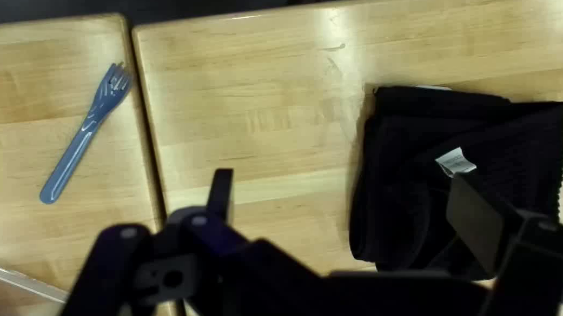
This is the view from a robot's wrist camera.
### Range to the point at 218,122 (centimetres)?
42.3 centimetres.

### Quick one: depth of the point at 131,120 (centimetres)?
41.1 centimetres from the camera.

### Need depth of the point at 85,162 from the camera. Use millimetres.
The depth is 416 millimetres.

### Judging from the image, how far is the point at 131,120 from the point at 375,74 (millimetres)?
Looks like 264 millimetres.

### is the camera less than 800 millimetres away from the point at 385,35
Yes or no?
Yes.

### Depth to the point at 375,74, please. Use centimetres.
Depth: 42.9 centimetres.

